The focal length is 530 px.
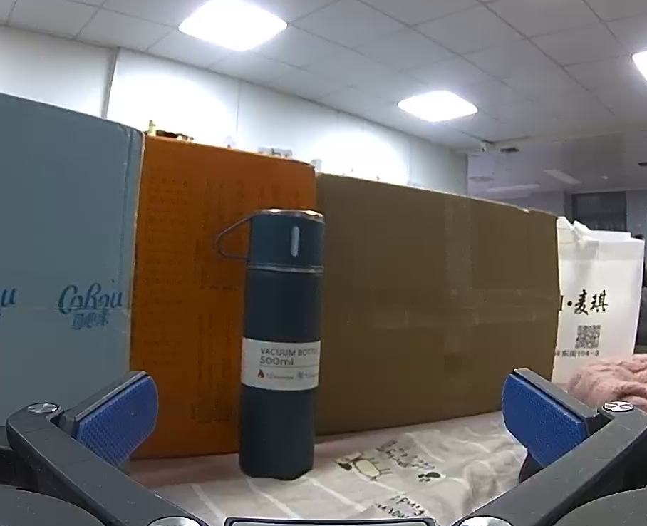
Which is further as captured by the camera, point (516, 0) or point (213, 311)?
point (516, 0)

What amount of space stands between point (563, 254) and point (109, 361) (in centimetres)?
67.4

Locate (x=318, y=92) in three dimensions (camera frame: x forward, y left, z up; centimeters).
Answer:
(443.9, 4.4, 147.3)

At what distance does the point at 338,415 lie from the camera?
523 millimetres

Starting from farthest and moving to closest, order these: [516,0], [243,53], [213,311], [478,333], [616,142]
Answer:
1. [616,142]
2. [243,53]
3. [516,0]
4. [478,333]
5. [213,311]

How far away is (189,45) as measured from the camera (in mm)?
3585

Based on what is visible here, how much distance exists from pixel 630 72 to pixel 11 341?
4239 millimetres

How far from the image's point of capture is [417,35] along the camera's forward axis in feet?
10.873

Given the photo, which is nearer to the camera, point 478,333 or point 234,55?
point 478,333

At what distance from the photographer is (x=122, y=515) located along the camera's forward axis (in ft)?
0.209

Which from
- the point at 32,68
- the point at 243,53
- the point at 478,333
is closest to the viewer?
the point at 478,333

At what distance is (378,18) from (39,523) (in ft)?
11.442

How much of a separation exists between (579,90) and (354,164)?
2.167m

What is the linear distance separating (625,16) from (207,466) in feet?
11.111

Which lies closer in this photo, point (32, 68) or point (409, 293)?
point (409, 293)

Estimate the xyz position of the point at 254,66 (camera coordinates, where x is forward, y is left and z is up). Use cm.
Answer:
(394.9, 54.5, 153.3)

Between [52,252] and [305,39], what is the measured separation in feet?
11.585

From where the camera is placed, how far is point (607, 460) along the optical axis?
74 millimetres

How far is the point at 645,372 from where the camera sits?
1.205 ft

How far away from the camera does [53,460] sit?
0.074m

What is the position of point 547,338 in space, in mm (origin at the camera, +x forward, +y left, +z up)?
(686, -309, -107)

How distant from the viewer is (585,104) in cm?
410.1

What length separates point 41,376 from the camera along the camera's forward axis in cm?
30.1
